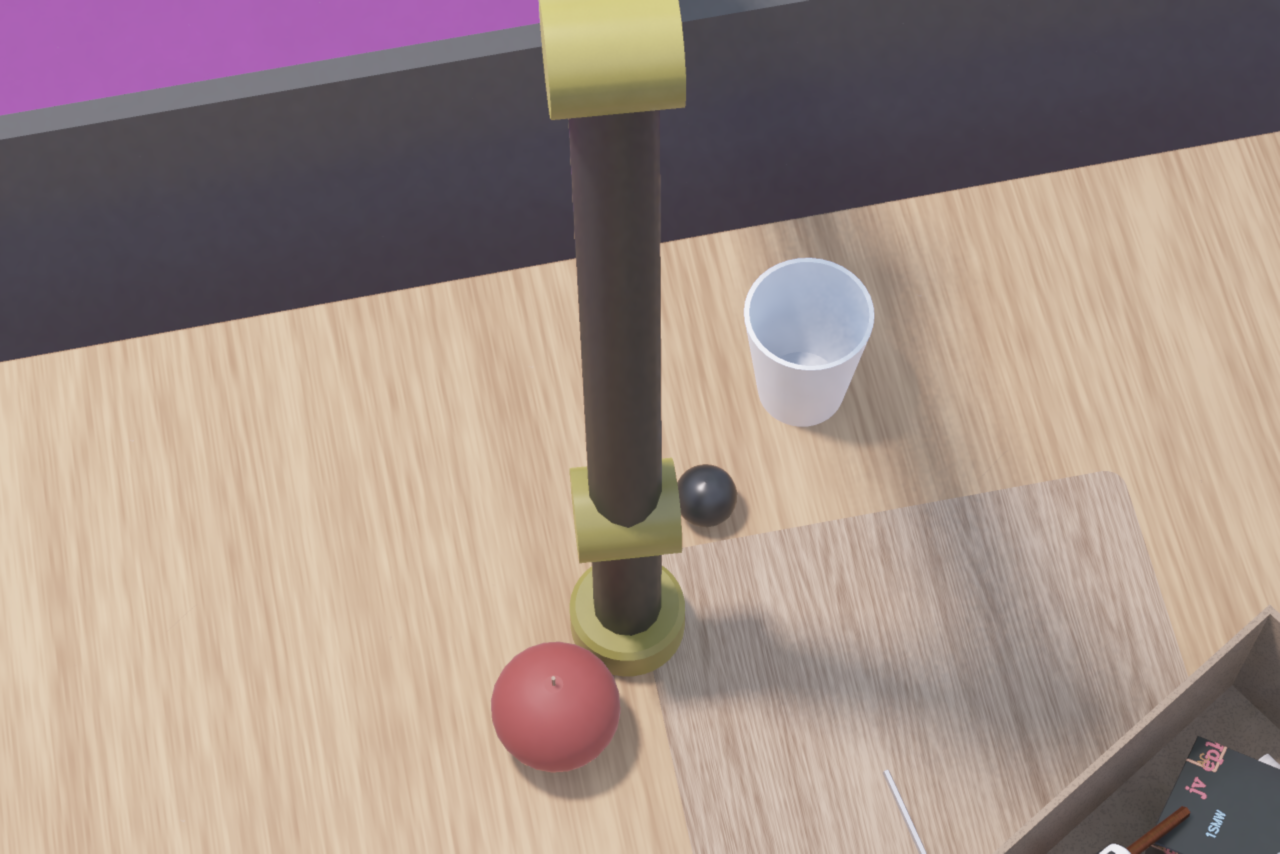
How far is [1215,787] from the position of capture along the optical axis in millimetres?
1588

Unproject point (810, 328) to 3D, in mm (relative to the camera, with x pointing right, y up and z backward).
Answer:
(118, 68, -1790)

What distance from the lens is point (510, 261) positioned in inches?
80.29

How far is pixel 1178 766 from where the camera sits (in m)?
1.670

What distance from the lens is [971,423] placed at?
179.1 cm

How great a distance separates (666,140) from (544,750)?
530 millimetres

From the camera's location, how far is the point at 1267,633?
1612 millimetres

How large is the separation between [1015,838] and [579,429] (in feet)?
1.459

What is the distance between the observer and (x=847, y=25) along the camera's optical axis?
185.4 cm

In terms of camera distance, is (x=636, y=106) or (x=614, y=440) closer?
(x=636, y=106)

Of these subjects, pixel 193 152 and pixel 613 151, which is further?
pixel 193 152

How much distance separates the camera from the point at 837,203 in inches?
81.32

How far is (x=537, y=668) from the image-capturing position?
1626 millimetres

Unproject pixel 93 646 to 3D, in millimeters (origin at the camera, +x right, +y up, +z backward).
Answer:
(-363, -146, -1715)

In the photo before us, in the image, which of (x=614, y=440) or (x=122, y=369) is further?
(x=122, y=369)

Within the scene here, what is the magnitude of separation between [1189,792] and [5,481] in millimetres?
818

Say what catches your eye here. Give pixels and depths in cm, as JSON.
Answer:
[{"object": "cup", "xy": [806, 333], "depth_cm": 179.6}]

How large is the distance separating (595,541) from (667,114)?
18.68 inches
